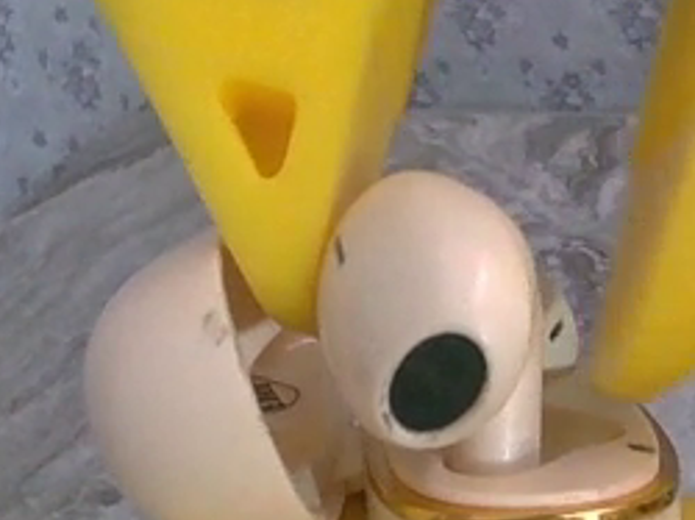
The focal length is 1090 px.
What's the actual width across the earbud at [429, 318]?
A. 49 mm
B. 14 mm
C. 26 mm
B. 14 mm

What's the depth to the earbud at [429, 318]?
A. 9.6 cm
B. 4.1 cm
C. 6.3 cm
C. 6.3 cm

